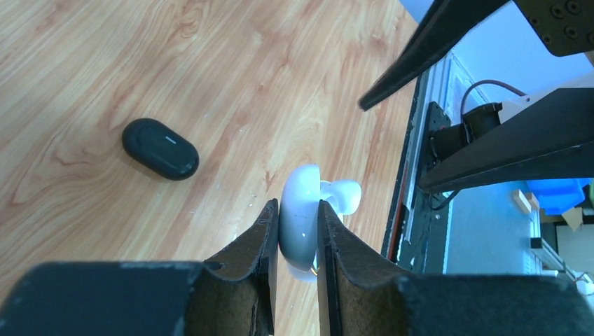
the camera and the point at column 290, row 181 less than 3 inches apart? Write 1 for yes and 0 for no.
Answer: 0
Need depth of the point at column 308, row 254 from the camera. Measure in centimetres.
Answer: It's 13.1 centimetres away.
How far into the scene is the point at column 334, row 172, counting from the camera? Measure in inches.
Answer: The camera is 16.1 inches from the point at column 334, row 172.
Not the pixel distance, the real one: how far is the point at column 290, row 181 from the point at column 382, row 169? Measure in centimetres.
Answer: About 35.4 centimetres, straight-line.
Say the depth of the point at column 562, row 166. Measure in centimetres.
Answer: About 10.6 centimetres.
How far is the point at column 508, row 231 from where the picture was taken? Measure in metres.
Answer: I'd estimate 0.717 metres.
